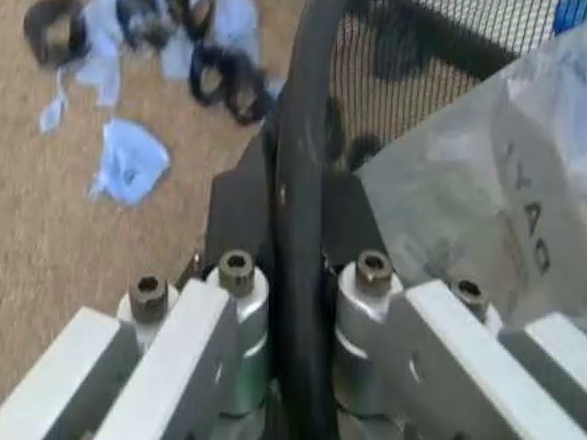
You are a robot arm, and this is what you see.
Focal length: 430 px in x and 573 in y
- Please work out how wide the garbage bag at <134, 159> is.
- 5.5 centimeters.
